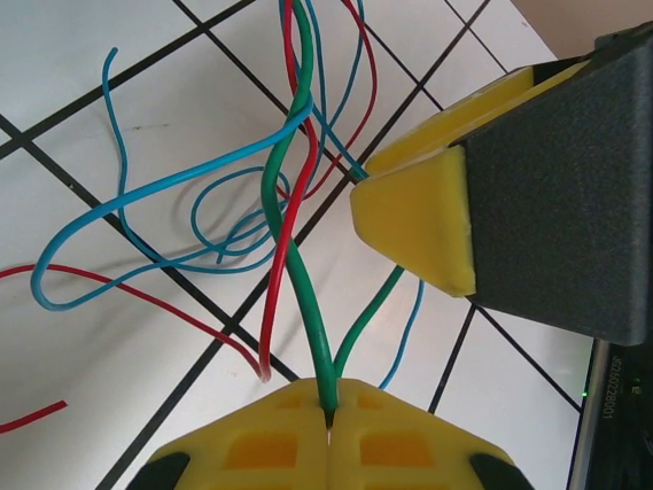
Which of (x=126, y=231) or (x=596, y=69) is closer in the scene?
(x=596, y=69)

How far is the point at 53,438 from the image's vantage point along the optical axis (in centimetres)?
13.6

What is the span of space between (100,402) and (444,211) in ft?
0.406

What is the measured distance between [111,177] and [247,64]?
91mm

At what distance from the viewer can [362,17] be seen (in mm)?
279

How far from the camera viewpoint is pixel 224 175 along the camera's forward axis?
0.195 meters

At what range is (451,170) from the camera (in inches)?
3.68

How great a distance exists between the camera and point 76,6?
18.2 cm

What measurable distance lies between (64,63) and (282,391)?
0.161m

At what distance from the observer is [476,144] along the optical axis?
0.090 metres

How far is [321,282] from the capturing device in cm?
20.4

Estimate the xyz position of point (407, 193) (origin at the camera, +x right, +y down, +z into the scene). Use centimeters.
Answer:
(1.9, -1.2, 10.4)

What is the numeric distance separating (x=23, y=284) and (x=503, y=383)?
8.88 inches

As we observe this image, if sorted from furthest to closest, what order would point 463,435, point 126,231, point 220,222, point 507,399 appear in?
point 507,399 > point 220,222 > point 126,231 > point 463,435

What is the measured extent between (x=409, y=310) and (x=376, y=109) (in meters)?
0.116

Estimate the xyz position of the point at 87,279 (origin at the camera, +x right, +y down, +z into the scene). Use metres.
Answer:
(-0.082, 0.012, 0.154)

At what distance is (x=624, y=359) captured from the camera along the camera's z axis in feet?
0.978

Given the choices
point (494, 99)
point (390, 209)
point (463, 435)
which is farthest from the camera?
point (494, 99)

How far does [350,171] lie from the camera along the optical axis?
0.234m

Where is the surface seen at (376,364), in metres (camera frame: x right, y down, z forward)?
(0.023, 0.054, 0.206)

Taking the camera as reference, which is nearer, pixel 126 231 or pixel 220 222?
pixel 126 231

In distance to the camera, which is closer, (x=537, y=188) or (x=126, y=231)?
(x=537, y=188)

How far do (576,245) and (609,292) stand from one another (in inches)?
0.44
